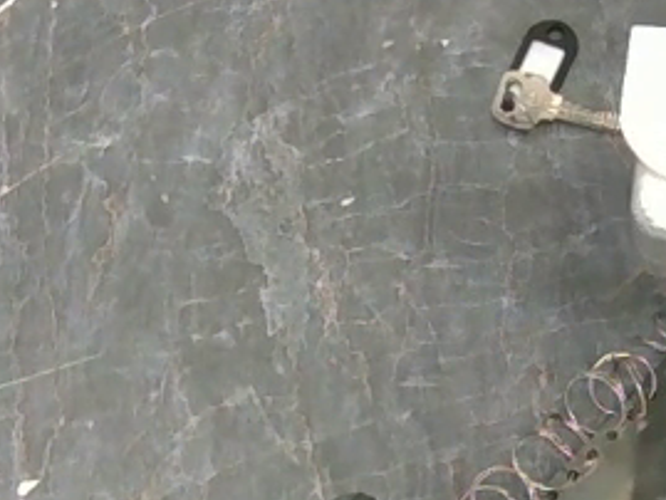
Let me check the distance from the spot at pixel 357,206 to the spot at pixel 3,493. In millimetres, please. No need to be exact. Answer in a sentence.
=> The vector from the spot at pixel 357,206 to the spot at pixel 3,493 has a length of 167 mm.
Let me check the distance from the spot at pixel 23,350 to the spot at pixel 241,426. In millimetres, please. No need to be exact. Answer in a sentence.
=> The vector from the spot at pixel 23,350 to the spot at pixel 241,426 has a length of 95 mm.
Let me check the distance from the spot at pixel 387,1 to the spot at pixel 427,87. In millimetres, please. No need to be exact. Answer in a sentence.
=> The vector from the spot at pixel 387,1 to the spot at pixel 427,87 has a length of 47 mm.
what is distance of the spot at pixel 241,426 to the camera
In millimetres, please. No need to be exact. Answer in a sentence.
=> The camera sees the spot at pixel 241,426 at a depth of 409 mm.
